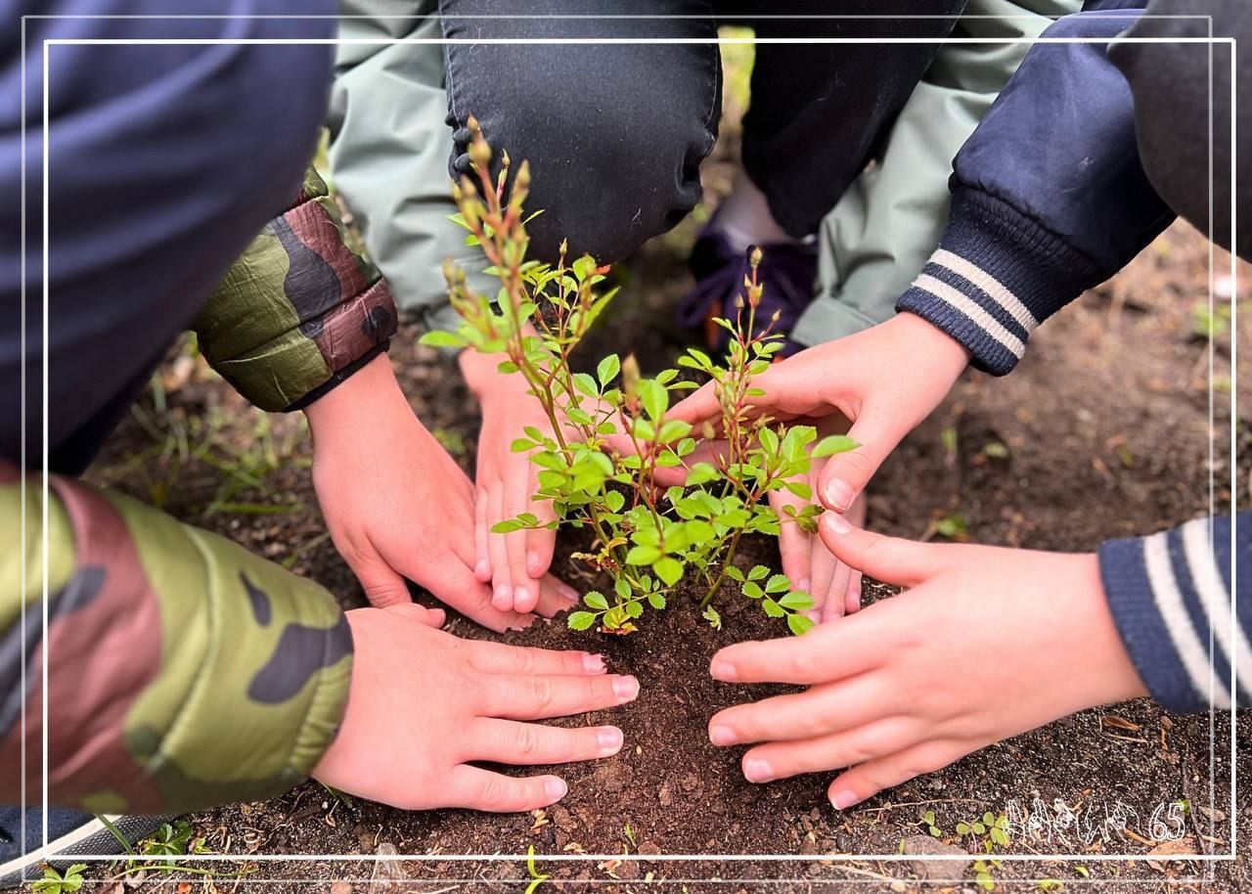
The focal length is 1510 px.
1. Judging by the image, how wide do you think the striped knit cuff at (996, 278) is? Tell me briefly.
The real width of the striped knit cuff at (996, 278) is roughly 80 mm.
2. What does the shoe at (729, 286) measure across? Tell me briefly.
The real width of the shoe at (729, 286) is roughly 89 mm.
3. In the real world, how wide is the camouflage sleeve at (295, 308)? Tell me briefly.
To grasp the camouflage sleeve at (295, 308), the gripper must open about 112 mm.
